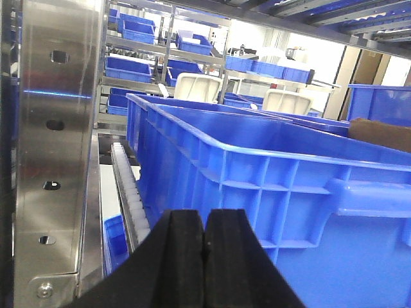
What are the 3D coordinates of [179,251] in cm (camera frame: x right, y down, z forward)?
(-0.5, 3.1, 8.7)

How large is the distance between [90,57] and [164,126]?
0.206 meters

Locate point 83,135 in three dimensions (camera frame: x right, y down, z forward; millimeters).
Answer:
(-84, -3, 234)

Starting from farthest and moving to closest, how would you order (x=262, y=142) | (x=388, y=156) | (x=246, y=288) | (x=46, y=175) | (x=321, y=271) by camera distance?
(x=262, y=142), (x=388, y=156), (x=321, y=271), (x=46, y=175), (x=246, y=288)

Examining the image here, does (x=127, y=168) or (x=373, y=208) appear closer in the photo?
(x=373, y=208)

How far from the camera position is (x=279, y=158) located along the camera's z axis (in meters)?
0.243

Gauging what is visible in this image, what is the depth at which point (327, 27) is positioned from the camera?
111.9 cm

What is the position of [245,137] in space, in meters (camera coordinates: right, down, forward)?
(0.104, -0.004, 0.695)

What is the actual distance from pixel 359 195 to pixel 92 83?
8.72 inches

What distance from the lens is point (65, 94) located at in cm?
22.4

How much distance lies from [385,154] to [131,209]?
38.5 centimetres

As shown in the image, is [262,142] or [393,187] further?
[262,142]

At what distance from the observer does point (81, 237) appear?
26.8 centimetres

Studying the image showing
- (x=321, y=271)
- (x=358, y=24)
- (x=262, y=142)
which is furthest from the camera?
(x=358, y=24)

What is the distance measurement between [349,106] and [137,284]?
1.040 meters

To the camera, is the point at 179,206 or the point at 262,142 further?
the point at 262,142

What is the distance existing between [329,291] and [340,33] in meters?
1.061

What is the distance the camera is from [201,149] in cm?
27.3

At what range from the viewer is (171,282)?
78 mm

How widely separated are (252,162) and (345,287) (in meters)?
0.173

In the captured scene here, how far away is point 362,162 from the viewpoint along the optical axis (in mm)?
267

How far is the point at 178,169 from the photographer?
32.7cm

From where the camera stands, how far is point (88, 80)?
0.212 m
